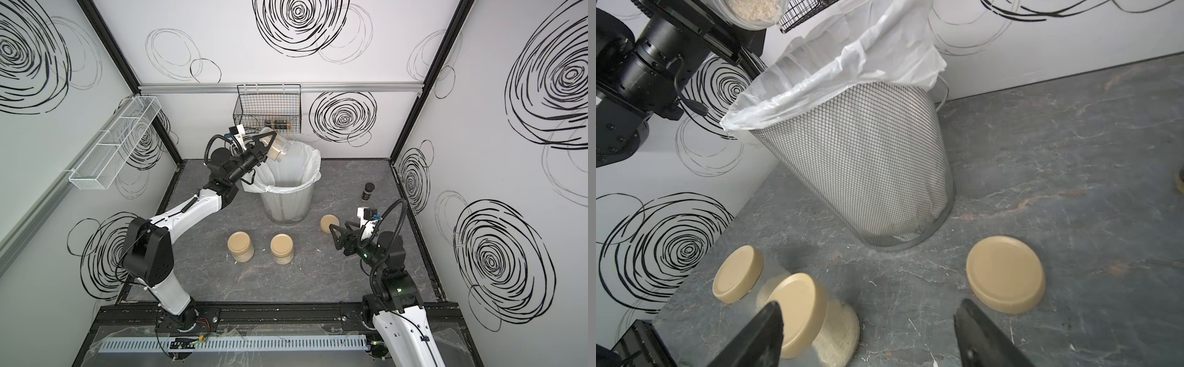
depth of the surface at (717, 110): 0.730m.
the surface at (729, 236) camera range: 0.650m.
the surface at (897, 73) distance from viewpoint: 0.223m.
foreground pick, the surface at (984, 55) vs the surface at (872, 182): The surface at (872, 182).
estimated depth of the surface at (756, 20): 0.240m.
